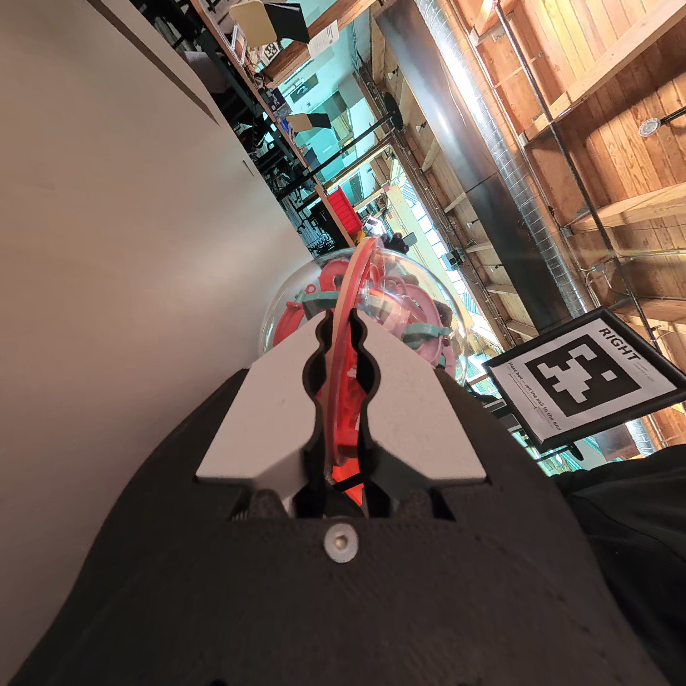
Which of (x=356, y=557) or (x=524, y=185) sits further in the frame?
(x=524, y=185)

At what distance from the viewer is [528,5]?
2.954 metres

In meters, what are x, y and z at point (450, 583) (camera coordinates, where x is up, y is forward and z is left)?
(-0.037, 0.045, -0.017)

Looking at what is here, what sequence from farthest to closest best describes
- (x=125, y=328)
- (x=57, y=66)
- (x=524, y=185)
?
(x=524, y=185) > (x=57, y=66) > (x=125, y=328)

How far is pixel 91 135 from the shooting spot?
0.211 metres

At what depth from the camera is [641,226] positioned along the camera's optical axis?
3.147 meters

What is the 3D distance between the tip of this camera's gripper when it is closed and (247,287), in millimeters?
192

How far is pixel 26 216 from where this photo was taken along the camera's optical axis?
136 mm

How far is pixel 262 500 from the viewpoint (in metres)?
0.058

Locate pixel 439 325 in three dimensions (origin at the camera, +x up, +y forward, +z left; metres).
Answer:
(0.010, 0.173, -0.058)

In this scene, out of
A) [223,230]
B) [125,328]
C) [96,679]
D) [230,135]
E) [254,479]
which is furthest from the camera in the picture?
[230,135]

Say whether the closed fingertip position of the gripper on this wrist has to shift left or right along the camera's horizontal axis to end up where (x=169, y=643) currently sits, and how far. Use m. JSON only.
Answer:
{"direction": "left", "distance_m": 0.024}

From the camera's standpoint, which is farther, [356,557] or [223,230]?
[223,230]

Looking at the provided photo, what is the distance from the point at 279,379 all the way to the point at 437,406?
4.8 centimetres

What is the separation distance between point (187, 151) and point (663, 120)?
3.820 m

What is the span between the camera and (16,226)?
0.422 ft

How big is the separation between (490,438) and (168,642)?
71mm

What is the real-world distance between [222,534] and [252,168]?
2.584ft

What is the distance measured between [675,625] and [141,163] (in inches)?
20.33

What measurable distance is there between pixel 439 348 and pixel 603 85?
426.7cm

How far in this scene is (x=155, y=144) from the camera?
0.978 ft

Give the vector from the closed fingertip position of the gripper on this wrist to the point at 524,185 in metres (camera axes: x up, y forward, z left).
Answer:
(1.811, 3.196, -2.109)

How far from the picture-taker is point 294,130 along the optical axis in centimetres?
334.9

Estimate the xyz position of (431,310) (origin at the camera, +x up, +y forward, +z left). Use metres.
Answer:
(0.020, 0.174, -0.053)

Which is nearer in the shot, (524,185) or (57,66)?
(57,66)

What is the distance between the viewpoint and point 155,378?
151 millimetres

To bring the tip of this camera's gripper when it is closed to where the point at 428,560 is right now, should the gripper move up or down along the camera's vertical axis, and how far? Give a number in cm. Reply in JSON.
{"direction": "down", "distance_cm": 5.1}
